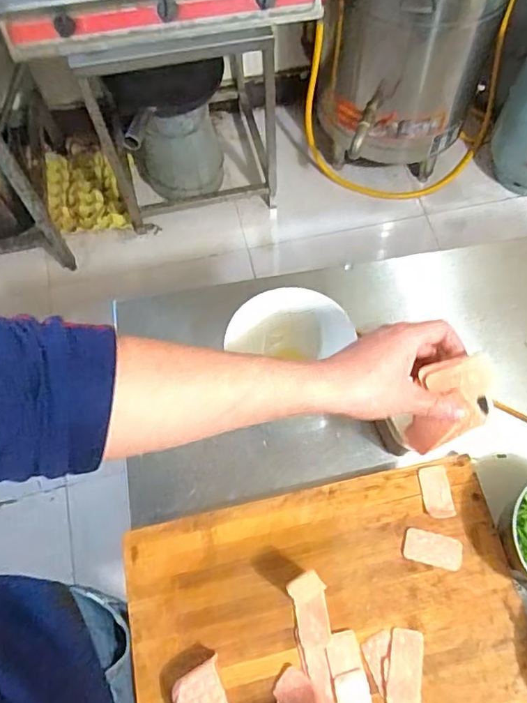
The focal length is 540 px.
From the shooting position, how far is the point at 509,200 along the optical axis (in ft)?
5.842

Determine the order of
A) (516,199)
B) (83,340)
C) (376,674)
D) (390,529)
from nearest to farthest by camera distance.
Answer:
(83,340)
(376,674)
(390,529)
(516,199)

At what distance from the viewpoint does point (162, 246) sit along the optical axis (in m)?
1.850

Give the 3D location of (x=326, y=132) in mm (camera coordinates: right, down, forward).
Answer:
(221, -753, 1855)

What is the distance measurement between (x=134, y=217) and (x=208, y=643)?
4.907ft

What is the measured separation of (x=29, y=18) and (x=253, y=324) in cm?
101.5

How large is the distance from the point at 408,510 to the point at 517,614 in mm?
151

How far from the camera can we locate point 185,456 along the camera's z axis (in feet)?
2.128

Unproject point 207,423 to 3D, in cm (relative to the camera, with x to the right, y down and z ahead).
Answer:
(-4.3, 5.8, 44.3)

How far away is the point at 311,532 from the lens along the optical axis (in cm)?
59.8

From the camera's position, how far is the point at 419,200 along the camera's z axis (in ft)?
6.024

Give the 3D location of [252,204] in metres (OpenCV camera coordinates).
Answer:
(-0.030, -0.483, 1.798)

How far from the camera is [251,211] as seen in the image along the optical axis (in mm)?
1807

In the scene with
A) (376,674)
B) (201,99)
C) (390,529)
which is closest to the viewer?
(376,674)

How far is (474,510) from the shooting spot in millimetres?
593

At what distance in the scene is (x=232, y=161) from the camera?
1.920 metres

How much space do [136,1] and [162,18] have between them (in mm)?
61

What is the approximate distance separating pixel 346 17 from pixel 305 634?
4.824 ft

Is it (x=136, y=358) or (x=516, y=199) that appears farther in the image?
(x=516, y=199)

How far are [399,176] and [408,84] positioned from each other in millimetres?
413

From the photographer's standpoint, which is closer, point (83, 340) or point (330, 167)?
point (83, 340)

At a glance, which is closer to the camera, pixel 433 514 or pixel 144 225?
pixel 433 514

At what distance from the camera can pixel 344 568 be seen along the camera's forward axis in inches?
22.83
